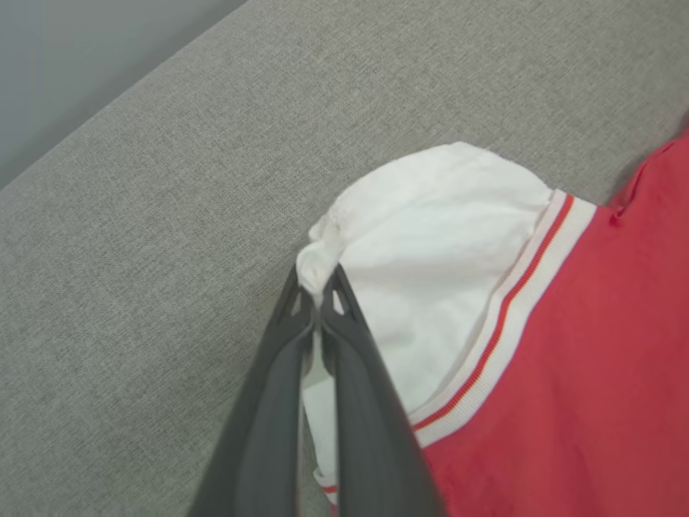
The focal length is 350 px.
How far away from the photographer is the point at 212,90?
0.18 meters

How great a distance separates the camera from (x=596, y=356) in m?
0.16

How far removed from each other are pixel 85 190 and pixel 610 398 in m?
0.27

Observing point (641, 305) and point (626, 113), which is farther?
point (626, 113)

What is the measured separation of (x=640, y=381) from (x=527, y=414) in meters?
0.06

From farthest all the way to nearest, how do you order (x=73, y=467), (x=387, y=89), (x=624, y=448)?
(x=387, y=89) > (x=624, y=448) > (x=73, y=467)

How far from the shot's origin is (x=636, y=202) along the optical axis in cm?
18.2

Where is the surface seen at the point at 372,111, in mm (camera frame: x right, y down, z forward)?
(15, -77, 183)

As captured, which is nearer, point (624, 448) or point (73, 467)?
point (73, 467)

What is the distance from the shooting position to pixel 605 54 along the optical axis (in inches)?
8.06

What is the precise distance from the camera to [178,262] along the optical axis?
157 millimetres

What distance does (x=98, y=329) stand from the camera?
0.485ft

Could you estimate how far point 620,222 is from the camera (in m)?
0.18

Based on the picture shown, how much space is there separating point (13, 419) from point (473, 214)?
227 millimetres

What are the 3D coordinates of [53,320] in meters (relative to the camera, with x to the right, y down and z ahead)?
(-0.136, 0.029, 0.147)

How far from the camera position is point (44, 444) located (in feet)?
0.45

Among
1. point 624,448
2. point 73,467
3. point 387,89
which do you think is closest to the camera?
point 73,467

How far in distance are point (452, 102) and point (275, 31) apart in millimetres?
110

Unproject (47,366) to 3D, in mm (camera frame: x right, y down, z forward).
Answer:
(-134, 50, 143)

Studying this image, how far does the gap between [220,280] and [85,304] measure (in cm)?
6.5

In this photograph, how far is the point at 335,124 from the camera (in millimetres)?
180

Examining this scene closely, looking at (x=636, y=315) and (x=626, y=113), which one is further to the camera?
(x=626, y=113)

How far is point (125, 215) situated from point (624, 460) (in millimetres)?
248
